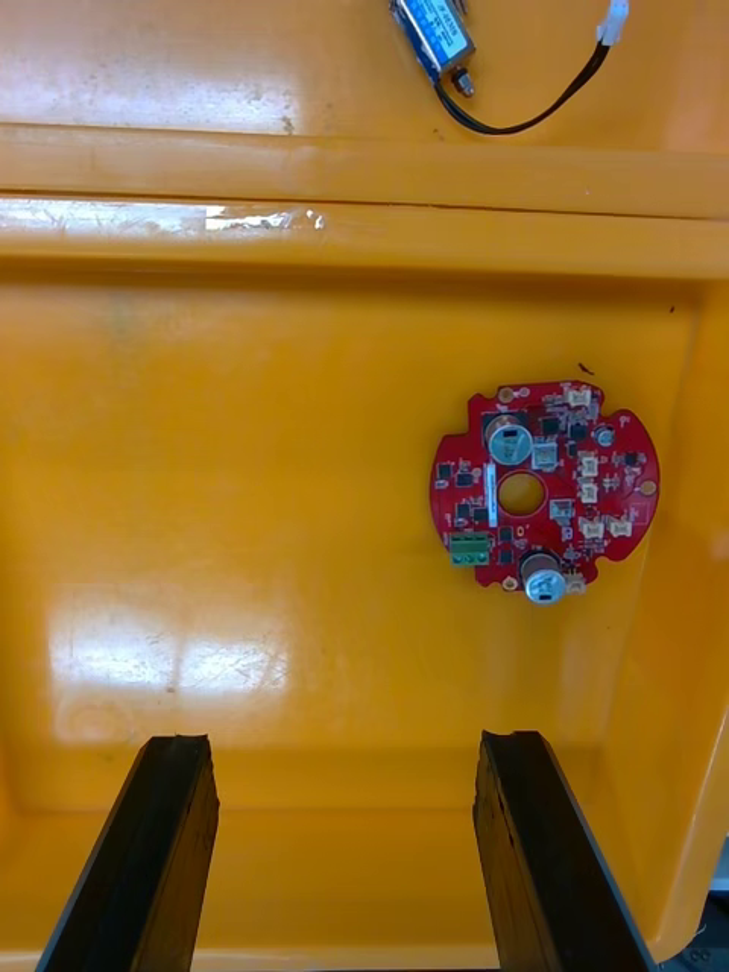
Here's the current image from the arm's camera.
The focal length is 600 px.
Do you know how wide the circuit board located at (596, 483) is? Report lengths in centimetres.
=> 9.1 centimetres wide.
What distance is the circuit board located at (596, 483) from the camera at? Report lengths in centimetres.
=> Roughly 23.7 centimetres.
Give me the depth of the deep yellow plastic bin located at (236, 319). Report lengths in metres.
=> 0.226 metres or so.
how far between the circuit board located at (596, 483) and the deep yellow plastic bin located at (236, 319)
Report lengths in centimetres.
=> 15.5 centimetres or so.
